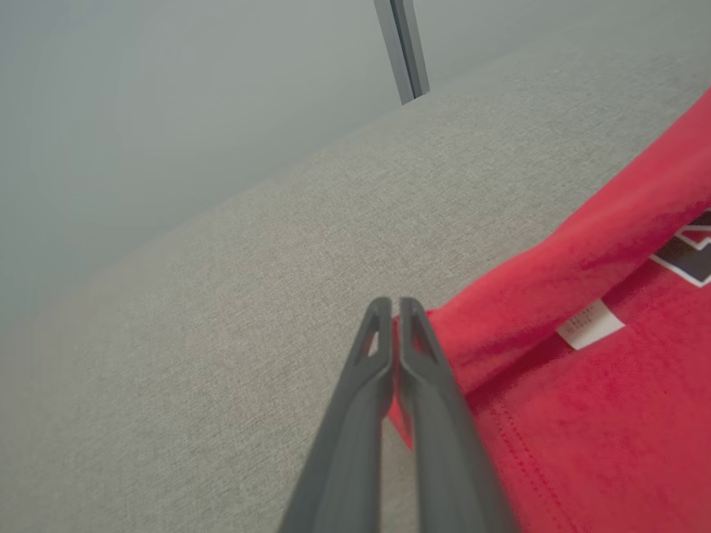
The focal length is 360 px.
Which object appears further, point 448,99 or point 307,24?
point 307,24

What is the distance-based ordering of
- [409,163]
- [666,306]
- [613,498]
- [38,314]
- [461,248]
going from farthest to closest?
[38,314], [409,163], [461,248], [666,306], [613,498]

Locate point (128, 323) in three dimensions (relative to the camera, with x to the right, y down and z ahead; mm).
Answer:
(-164, 41, 284)

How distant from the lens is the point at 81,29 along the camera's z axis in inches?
17.98

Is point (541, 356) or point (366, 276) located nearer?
point (541, 356)

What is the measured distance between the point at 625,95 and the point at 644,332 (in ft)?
0.669

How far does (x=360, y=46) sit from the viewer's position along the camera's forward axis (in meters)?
0.580

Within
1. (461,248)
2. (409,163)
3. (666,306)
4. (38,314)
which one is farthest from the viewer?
(38,314)

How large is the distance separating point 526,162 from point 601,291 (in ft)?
0.381

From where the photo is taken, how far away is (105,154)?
1.781ft

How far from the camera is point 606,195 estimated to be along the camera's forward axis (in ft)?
0.594

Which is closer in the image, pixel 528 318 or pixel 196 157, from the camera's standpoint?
pixel 528 318

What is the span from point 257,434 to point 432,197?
0.169m

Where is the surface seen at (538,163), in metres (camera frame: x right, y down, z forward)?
(0.118, -0.066, 0.222)

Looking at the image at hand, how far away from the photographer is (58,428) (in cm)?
23.5

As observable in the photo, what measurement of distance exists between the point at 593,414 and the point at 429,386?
0.094 m

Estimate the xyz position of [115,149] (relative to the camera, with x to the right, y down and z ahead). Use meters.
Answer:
(-0.338, -0.165, 0.544)

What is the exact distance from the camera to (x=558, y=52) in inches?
13.06

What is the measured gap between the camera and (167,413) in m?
0.206

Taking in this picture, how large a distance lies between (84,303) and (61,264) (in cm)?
34.2

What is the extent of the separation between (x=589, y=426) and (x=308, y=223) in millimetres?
215

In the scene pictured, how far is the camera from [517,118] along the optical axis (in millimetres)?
267

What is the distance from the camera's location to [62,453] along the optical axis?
0.718 feet
